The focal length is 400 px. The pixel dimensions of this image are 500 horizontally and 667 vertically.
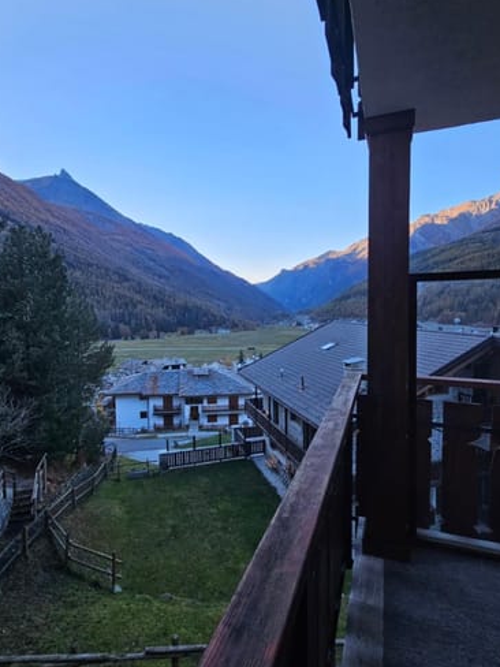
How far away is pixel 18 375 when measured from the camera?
1108 centimetres

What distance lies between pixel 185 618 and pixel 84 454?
9.92m

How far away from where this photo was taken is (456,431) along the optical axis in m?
2.23

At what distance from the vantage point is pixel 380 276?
2.04 meters

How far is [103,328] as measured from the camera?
16.9 m

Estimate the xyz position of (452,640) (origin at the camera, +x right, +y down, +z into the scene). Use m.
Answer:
(0.77, 1.17, 1.60)

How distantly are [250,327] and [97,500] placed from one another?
37.3 metres

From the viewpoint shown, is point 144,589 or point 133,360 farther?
point 133,360

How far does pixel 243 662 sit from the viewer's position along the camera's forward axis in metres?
0.51

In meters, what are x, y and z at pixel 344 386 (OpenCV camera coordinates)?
(0.50, 0.28, 2.16)

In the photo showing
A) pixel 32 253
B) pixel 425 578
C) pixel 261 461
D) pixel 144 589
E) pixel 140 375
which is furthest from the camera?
pixel 140 375

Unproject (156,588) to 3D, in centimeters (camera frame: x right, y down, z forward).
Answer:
(-187, 502, 797)

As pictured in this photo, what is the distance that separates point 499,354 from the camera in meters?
3.58

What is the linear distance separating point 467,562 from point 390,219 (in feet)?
5.68

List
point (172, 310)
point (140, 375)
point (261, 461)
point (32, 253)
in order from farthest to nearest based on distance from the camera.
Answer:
1. point (172, 310)
2. point (140, 375)
3. point (261, 461)
4. point (32, 253)

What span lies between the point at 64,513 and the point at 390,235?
11919 millimetres

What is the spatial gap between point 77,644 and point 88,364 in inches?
377

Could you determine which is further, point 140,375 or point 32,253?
point 140,375

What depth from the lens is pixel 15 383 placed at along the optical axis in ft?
37.4

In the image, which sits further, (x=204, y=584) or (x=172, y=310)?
(x=172, y=310)

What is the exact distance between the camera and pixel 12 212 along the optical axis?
5407cm

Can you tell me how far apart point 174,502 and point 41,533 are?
150 inches

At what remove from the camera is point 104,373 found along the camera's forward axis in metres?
15.4
